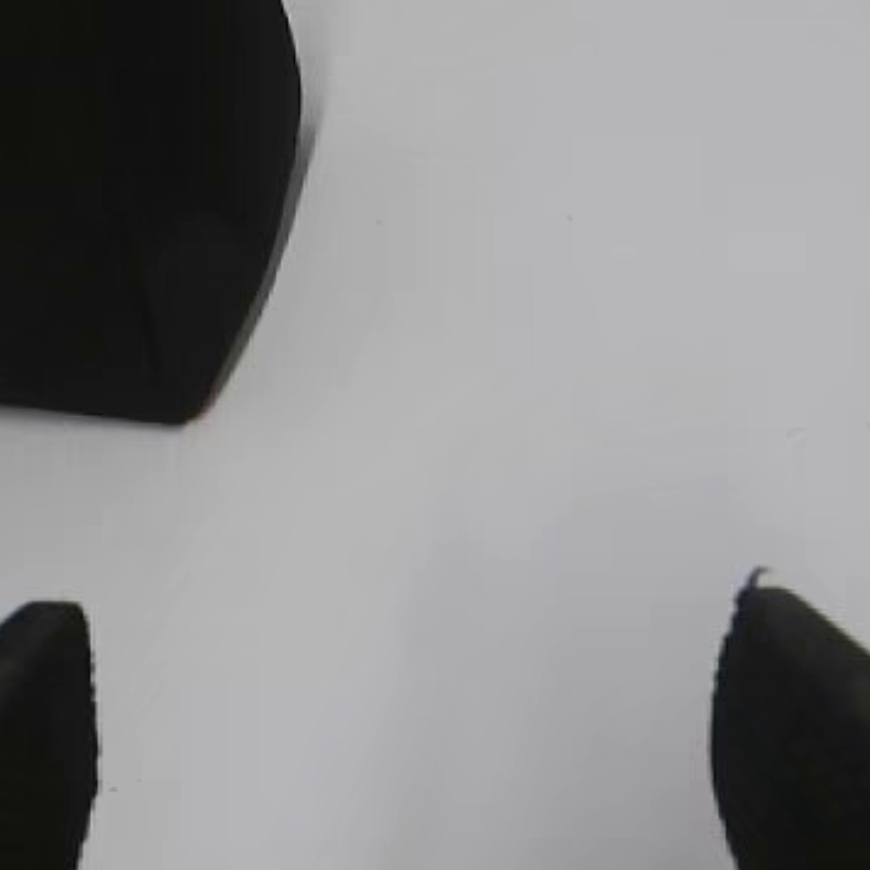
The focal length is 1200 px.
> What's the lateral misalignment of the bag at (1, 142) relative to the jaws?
Left 0.109 metres
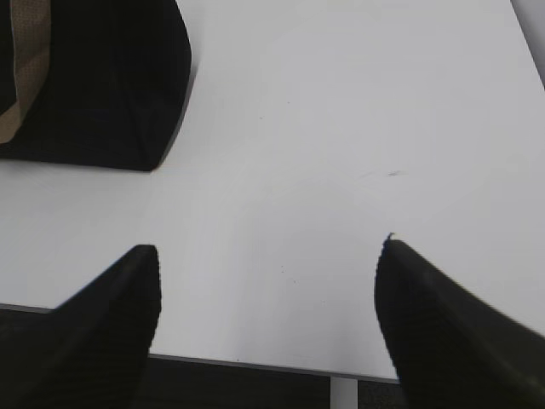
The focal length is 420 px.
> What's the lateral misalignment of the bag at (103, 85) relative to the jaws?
Left 0.127 metres
